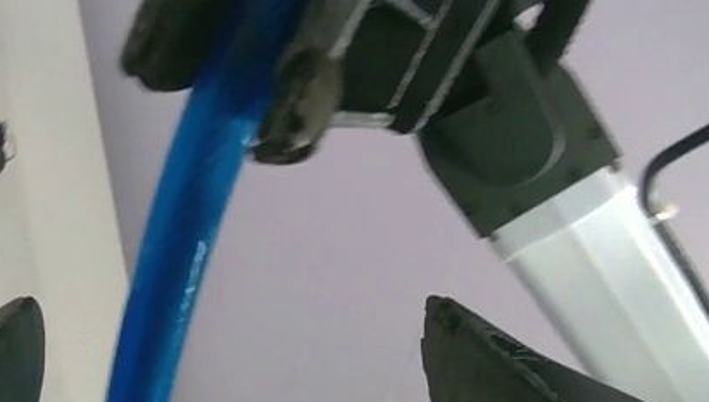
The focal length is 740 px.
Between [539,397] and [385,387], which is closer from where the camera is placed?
[539,397]

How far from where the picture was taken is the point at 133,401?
12.3 cm

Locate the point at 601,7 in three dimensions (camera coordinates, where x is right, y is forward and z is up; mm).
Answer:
(260, 851, 207)

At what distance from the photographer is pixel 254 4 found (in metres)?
0.096

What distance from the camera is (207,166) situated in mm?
110

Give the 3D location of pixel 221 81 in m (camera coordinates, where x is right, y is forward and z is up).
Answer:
(-0.019, 0.102, 0.016)

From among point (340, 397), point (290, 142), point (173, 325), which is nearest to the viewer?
point (290, 142)

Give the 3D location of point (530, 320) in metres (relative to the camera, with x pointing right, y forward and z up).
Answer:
(0.181, 0.815, -0.127)

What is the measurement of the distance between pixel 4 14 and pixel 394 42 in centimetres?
55.6

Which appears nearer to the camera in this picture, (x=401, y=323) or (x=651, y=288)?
(x=651, y=288)

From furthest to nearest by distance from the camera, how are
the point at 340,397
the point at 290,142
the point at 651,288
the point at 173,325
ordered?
the point at 340,397
the point at 651,288
the point at 173,325
the point at 290,142

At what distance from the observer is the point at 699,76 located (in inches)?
33.10

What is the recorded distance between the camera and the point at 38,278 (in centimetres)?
56.0

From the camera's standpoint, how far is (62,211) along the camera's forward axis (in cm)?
63.9

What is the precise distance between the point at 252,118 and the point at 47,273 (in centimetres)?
53.3

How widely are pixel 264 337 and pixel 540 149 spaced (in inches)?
23.82

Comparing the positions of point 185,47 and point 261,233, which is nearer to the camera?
point 185,47

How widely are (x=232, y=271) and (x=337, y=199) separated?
14.3 cm

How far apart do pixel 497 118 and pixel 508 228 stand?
5.2 cm

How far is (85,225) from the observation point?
0.684 meters

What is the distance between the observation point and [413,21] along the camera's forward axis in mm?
157

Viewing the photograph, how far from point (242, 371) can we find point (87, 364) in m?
0.228

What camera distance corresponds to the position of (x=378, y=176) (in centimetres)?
83.4
